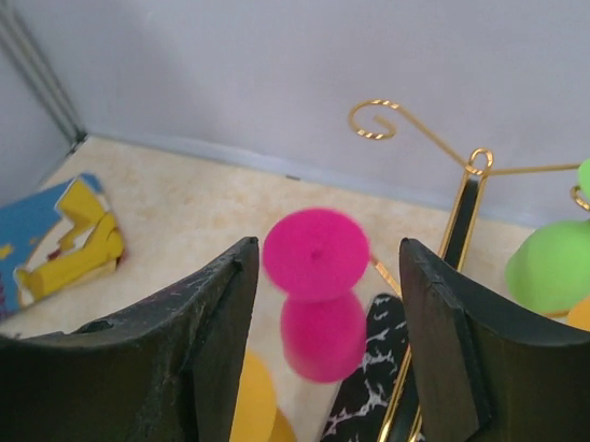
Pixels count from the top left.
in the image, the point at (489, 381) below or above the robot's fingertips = below
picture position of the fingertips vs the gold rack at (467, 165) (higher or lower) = lower
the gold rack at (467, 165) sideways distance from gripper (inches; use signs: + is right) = +4.5
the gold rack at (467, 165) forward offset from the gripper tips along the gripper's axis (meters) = 0.169
